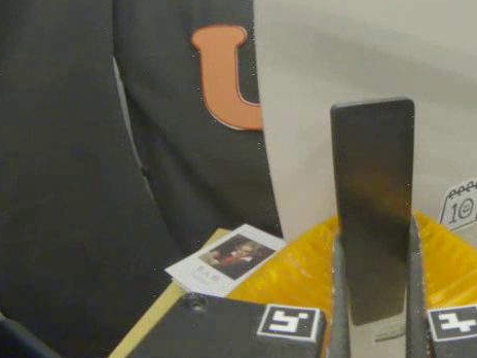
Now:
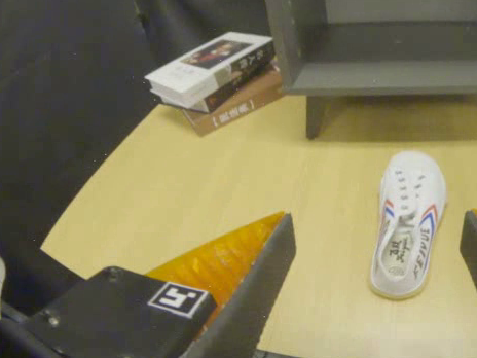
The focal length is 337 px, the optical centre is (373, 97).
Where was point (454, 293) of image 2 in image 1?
out of view
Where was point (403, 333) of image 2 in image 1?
out of view
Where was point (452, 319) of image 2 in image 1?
out of view
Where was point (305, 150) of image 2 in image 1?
out of view
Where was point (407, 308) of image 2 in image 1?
out of view
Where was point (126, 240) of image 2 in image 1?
out of view
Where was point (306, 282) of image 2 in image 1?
out of view
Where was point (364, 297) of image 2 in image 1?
out of view
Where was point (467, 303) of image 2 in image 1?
out of view
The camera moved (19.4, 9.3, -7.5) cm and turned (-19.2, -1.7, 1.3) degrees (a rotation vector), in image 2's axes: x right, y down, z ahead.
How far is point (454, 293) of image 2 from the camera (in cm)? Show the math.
Same point in image 1: out of view, so can't triangulate
Depth by eye ≈ 20.2 cm
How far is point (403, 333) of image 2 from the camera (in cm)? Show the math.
Same point in image 1: out of view, so can't triangulate
Depth by eye ≈ 17.4 cm
